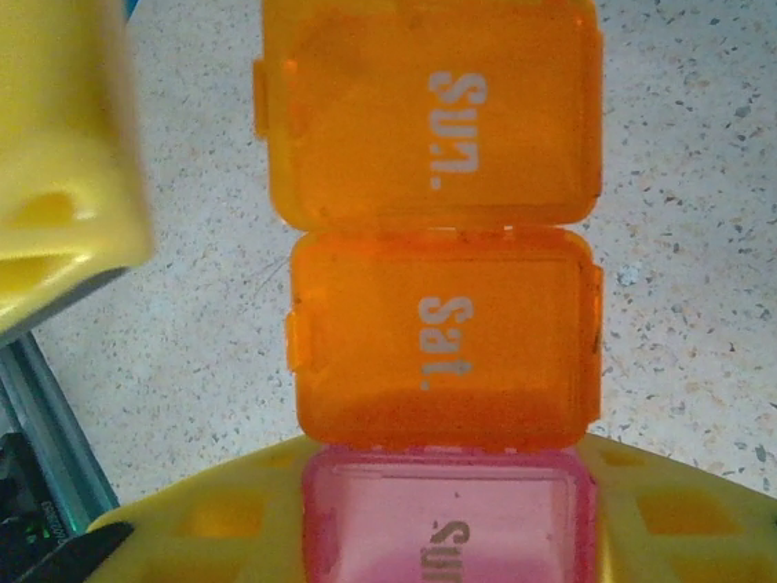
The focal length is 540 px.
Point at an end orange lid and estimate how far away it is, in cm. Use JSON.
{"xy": [427, 95], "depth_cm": 6.7}
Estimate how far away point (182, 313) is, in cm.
33.6
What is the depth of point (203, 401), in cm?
31.1
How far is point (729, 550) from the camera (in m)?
0.058
